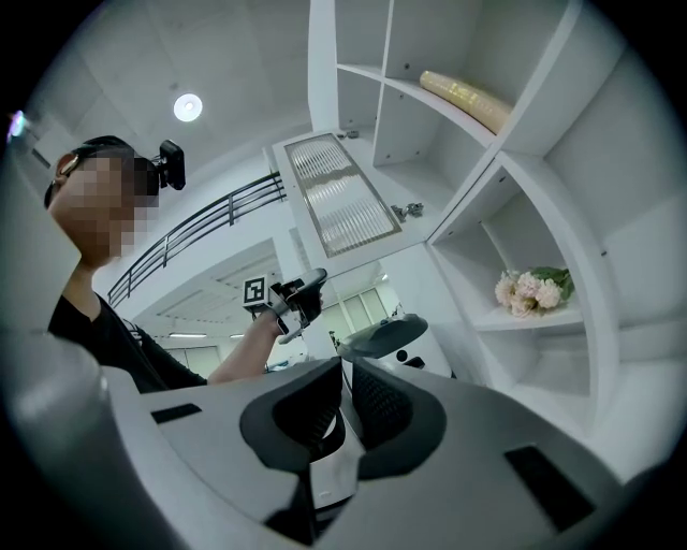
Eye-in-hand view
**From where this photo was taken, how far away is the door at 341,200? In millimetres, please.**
459

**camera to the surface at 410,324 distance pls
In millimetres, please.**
793

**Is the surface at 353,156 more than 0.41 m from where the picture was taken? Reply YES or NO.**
YES.

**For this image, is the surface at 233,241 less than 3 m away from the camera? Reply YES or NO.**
YES.

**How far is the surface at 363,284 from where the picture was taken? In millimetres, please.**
4953

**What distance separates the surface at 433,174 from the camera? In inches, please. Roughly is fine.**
19

